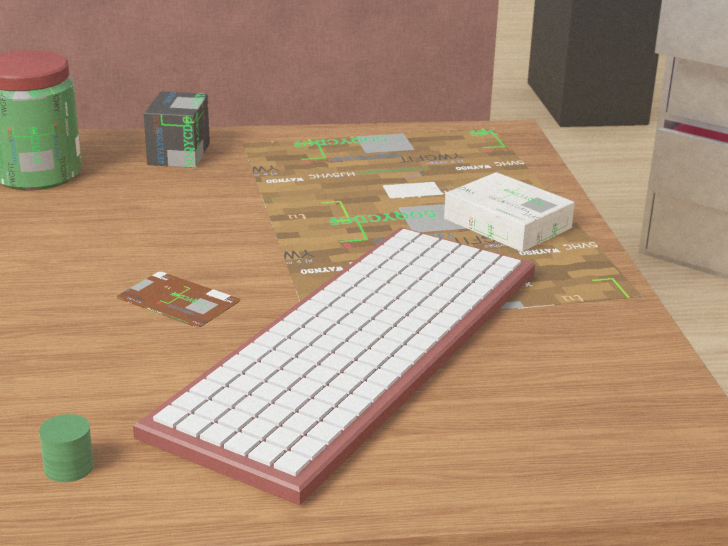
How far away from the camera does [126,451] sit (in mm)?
772

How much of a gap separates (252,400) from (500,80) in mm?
3005

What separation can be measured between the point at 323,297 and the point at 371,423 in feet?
0.541

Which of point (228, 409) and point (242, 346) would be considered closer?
point (228, 409)

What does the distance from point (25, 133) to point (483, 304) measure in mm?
469

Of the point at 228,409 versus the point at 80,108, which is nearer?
the point at 228,409

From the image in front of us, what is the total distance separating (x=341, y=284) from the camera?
945mm

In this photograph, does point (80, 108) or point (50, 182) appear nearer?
point (50, 182)

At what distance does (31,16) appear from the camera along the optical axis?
147.5cm

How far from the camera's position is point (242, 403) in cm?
79.3

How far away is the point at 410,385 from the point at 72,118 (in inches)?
19.25

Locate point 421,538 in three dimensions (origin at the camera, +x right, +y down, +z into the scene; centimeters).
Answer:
(3.4, 15.8, 70.9)

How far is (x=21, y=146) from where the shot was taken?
1108mm

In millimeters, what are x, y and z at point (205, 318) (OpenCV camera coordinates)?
(-124, 35, 926)

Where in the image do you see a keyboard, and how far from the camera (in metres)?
[335,364], 0.839 metres

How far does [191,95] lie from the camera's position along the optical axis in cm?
121.8

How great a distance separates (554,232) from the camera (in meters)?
1.066

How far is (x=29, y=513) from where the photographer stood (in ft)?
2.347

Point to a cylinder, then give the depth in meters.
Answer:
(66,448), 0.731 meters
